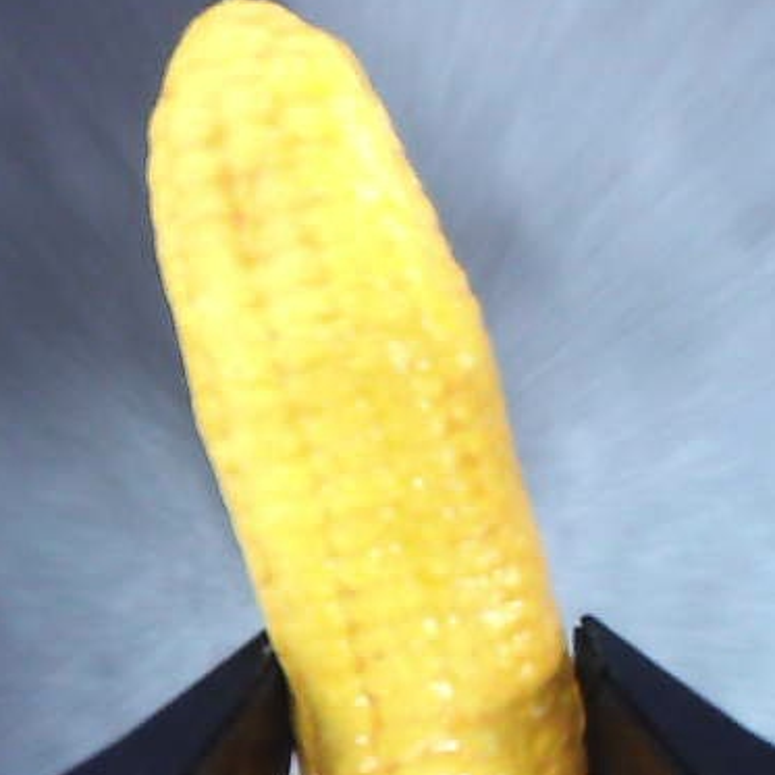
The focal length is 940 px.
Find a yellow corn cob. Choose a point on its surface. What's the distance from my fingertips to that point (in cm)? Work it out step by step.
Where the fingertips would meet: at (436, 648), depth ≈ 13.3 cm
Yellow corn cob: at (335, 352), depth ≈ 11.6 cm
Ahead = object depth − fingertip depth = 11.6 − 13.3 = -1.7 cm
Right of the fingertips ≈ -1.2 cm
Down from the fingertips ≈ -4.0 cm
Straight-line distance = √(ahead² + right² + down²) = √((-1.7)² + (-1.2)² + (-4.0)²) = 4.5 cm
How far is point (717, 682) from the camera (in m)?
0.21
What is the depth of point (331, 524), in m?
0.12
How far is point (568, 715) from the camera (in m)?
0.13
